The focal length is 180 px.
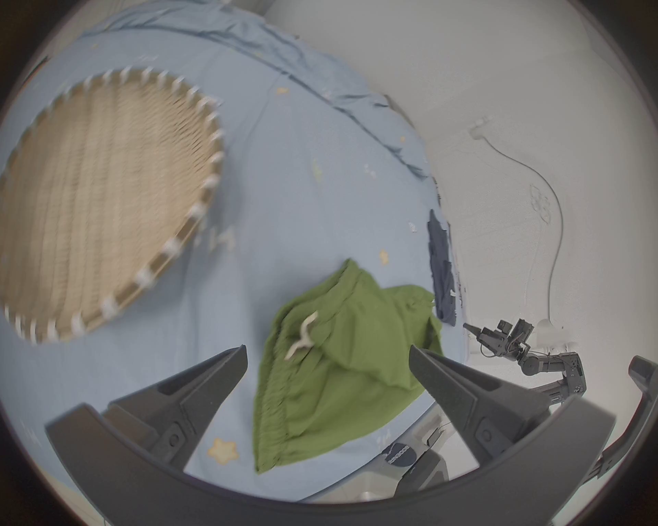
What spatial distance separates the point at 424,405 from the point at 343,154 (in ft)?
2.36

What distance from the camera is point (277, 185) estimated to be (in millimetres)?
247

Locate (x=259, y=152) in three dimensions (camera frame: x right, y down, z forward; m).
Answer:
(-0.107, -0.171, 0.237)

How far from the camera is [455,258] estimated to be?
2.839ft

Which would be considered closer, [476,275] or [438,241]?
[438,241]

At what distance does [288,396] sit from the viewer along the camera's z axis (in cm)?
15.9

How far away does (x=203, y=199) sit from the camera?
11.2 centimetres

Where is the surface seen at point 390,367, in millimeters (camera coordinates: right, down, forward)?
(103, 174, 262)

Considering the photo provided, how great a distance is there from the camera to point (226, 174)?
19.7 cm

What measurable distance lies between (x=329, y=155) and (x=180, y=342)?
0.40 m

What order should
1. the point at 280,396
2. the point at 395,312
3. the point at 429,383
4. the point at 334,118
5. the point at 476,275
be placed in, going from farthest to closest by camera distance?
the point at 476,275 > the point at 334,118 > the point at 395,312 > the point at 280,396 > the point at 429,383

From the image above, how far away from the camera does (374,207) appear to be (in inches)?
16.22

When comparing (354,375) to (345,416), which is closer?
(345,416)

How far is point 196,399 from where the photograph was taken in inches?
1.77

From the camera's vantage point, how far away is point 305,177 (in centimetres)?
28.6

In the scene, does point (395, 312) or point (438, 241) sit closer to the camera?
point (395, 312)

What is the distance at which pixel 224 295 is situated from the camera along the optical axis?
0.17m

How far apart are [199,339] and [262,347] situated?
69 mm

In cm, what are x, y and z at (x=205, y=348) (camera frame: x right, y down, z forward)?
(-12.5, 8.7, 14.7)

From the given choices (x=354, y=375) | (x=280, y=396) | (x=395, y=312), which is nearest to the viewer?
(x=280, y=396)

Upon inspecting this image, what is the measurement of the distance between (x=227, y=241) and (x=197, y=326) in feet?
0.32

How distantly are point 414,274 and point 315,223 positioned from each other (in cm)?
34.3

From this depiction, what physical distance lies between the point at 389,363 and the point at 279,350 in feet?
0.65
